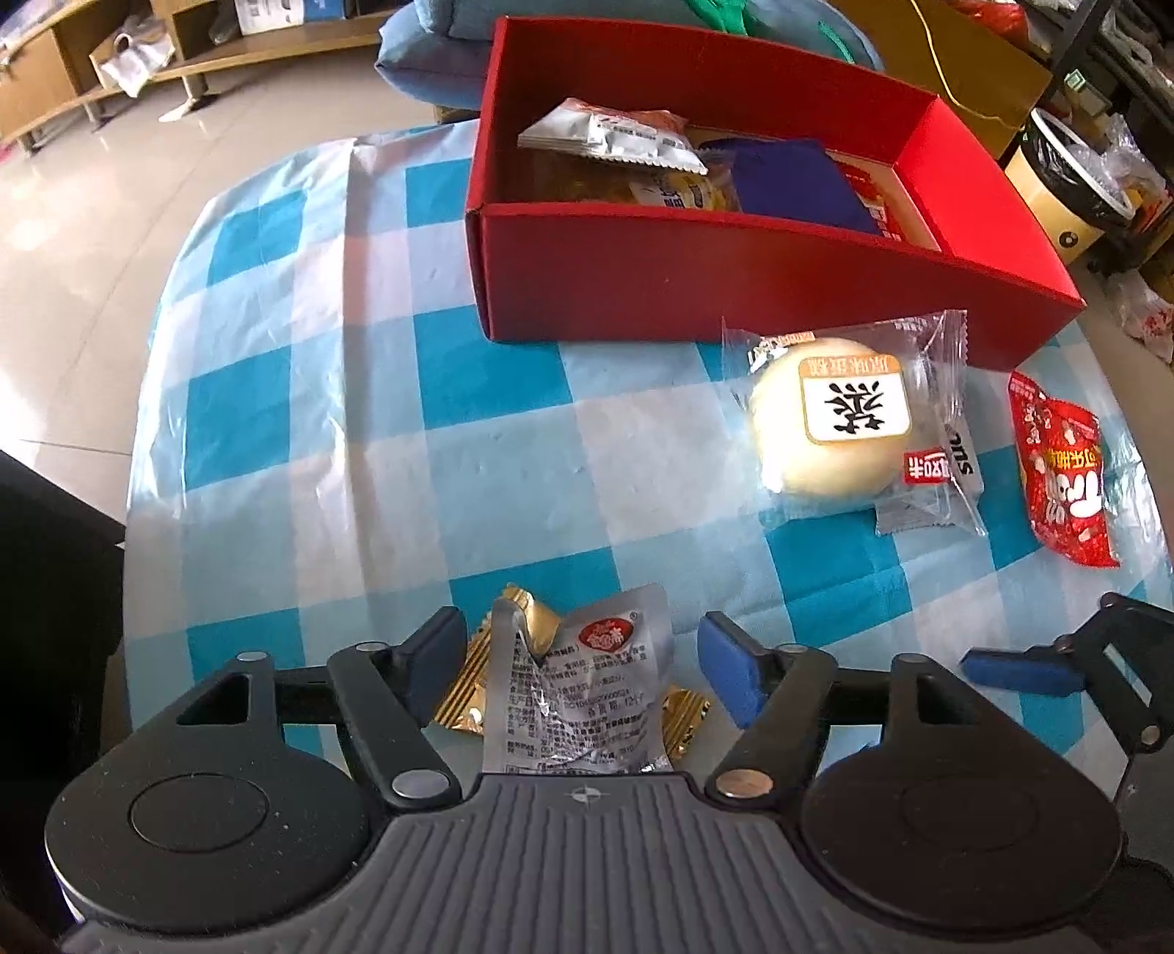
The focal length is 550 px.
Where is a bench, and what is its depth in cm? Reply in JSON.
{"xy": [309, 470], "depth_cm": 18.3}
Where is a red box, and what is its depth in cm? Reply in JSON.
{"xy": [734, 272], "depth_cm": 17.4}
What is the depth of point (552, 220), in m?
0.148
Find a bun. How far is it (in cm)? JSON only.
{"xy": [844, 419], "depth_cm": 15.5}
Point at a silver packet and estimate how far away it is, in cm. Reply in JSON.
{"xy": [580, 698], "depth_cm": 13.6}
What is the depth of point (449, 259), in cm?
21.9
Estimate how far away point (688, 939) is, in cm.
3.7
